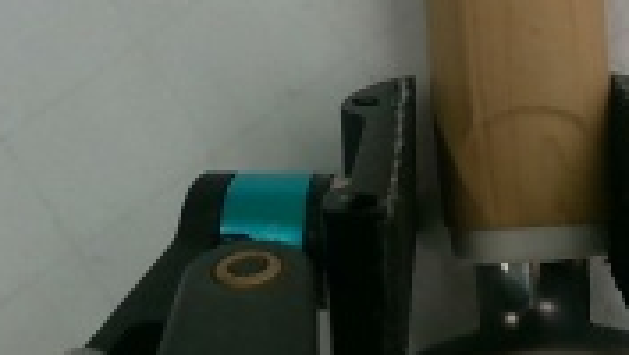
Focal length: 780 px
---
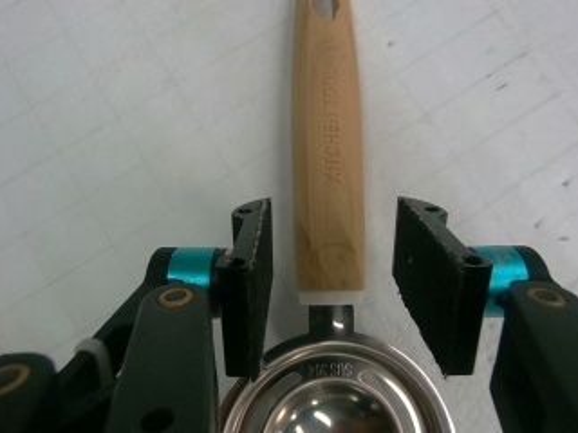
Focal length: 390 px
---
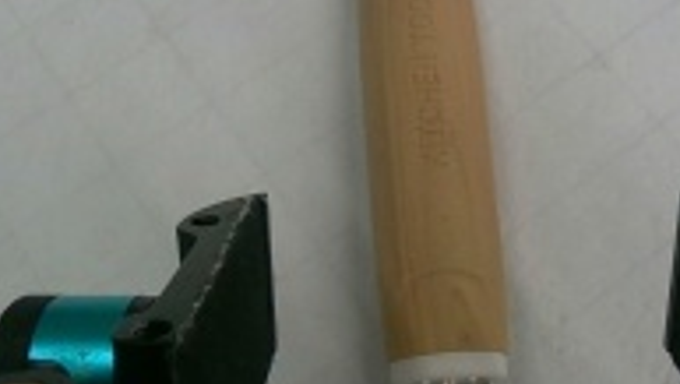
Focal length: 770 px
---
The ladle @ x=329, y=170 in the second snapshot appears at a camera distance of twelve centimetres.
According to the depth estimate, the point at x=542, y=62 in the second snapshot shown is fourteen centimetres from the camera.
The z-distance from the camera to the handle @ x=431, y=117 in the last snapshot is fourteen centimetres.
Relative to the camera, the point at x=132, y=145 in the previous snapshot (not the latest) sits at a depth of fourteen centimetres.
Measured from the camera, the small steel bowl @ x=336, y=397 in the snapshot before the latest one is eleven centimetres away.
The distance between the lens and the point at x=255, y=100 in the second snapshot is fourteen centimetres.
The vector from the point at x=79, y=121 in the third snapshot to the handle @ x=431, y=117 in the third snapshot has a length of seven centimetres.
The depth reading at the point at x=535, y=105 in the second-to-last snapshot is fourteen centimetres.
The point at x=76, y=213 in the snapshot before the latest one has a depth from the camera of thirteen centimetres.
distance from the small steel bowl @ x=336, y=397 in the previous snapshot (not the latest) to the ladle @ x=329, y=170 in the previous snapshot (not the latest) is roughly seven centimetres
